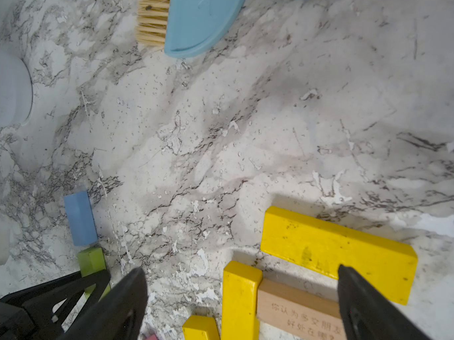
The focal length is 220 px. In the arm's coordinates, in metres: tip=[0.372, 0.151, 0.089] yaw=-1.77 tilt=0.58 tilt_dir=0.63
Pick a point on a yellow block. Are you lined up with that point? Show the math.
Yellow block: at (312, 243)
Spot straight below the gripper: (280, 224)
Offset right in the image ≈ 0.022 m
Offset up in the image ≈ -0.009 m
Image right, in the arm's axes = (cos(yaw), sin(yaw)) = (cos(-1.77), sin(-1.77)) = (-0.198, -0.980)
Image up, in the arm's axes = (-sin(yaw), cos(yaw)) = (0.980, -0.198)
Move = offset right * image right + offset up * image up = 0.022 * (-0.198, -0.980) + (-0.009) * (0.980, -0.198) = (-0.013, -0.020) m
New position = tip + move = (0.372, 0.151) + (-0.013, -0.020) = (0.359, 0.131) m
Distance to move = sqrt((-0.013)^2 + (-0.020)^2) = 0.024 m
Lined up (within 0.02 m)? 0.024 >= 0.02, so no
